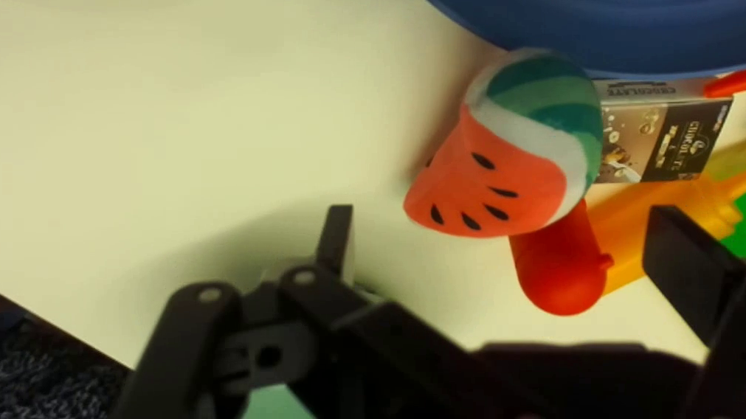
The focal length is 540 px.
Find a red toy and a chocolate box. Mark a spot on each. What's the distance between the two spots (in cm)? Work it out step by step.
Red toy: at (564, 275), depth ≈ 24.8 cm
Chocolate box: at (662, 139), depth ≈ 23.6 cm
Difference across the image ≈ 7.4 cm
Depth difference = 24.8 − 23.6 = 1.2 cm
Total distance = √(difference across the image² + depth difference²) = √(7.4² + 1.2²) = 7.5 cm
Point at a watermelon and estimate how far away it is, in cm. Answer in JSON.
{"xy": [508, 153], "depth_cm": 17.3}
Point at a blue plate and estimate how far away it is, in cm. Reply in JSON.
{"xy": [582, 12], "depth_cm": 19.7}
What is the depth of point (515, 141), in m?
0.170
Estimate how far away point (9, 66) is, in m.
0.227
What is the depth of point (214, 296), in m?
0.107
